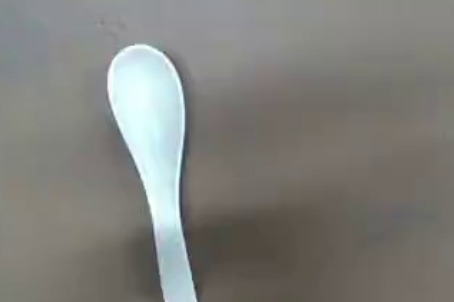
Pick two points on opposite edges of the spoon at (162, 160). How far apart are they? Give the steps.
Physical size ≈ 14.1 cm
Opposite edges: (133, 45), (197, 300)
Size in pixels = √((197 − 133)² + (300 − 45)²) = 263 px
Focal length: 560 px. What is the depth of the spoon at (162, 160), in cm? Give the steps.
Distance from the camera = focal length × physical size ÷ size in pixels = 560 × 14.1 ÷ 263 = 30.0 cm
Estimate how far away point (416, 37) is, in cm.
27.4
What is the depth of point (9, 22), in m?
0.27
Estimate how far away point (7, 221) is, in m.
0.29
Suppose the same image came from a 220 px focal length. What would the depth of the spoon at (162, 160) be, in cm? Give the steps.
Distance from the camera = focal length × physical size ÷ size in pixels = 220 × 14.1 ÷ 263 = 11.8 cm
